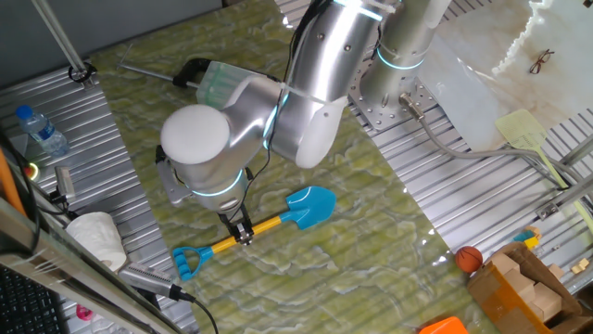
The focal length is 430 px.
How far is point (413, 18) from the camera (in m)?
0.946
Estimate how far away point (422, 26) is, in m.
0.958
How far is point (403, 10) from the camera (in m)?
0.953
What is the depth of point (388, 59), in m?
1.074
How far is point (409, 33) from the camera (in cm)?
98.4
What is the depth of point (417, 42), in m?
1.002
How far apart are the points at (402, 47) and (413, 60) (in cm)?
5.8
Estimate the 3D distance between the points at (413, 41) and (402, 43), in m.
0.026
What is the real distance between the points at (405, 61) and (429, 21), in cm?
13.3
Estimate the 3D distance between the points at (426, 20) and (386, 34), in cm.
11.4
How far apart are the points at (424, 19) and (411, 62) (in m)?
0.142
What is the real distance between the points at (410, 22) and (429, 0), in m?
0.082
